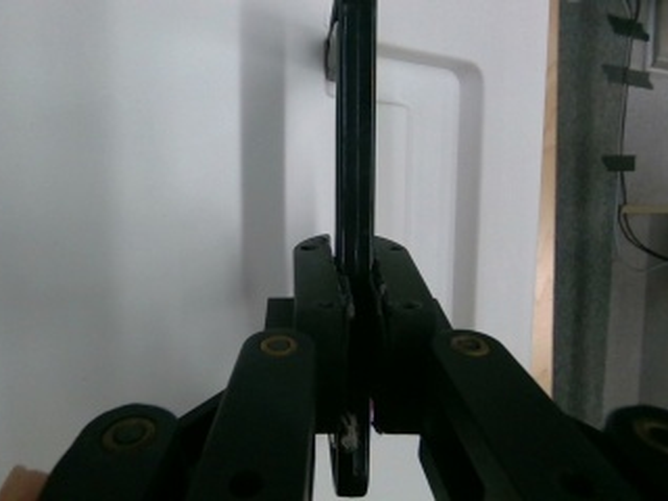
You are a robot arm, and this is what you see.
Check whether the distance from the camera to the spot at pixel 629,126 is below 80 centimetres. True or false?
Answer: False.
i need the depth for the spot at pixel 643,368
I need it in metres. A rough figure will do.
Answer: 1.48
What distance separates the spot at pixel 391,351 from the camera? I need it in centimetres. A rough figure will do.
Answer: 8
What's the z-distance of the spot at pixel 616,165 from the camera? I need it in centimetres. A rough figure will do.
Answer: 136
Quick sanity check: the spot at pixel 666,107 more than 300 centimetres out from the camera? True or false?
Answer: False.
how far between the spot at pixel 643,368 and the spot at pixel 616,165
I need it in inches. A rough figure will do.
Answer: 26
